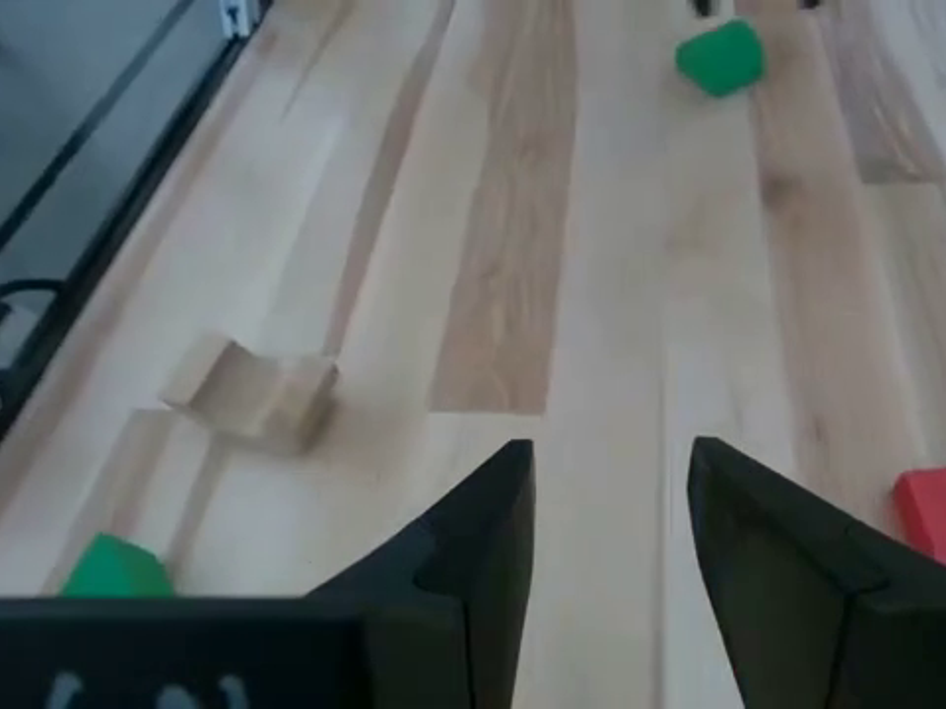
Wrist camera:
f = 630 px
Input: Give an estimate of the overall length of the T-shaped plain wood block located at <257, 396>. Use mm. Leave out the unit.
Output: 59
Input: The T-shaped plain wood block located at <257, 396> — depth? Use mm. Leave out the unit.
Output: 237
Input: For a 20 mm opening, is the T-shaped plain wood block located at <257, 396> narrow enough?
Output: no
